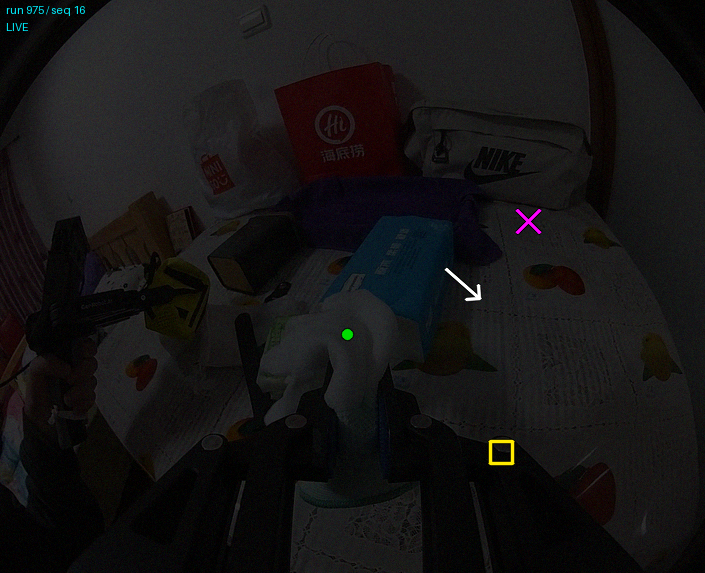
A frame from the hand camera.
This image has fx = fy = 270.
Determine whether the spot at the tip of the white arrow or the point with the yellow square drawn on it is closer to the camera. The point with the yellow square drawn on it.
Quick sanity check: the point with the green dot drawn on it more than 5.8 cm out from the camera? Yep.
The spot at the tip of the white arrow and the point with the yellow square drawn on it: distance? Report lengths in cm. 23 cm.
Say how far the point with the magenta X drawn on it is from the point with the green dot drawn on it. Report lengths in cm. 40 cm.
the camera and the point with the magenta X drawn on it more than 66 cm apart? Nope.
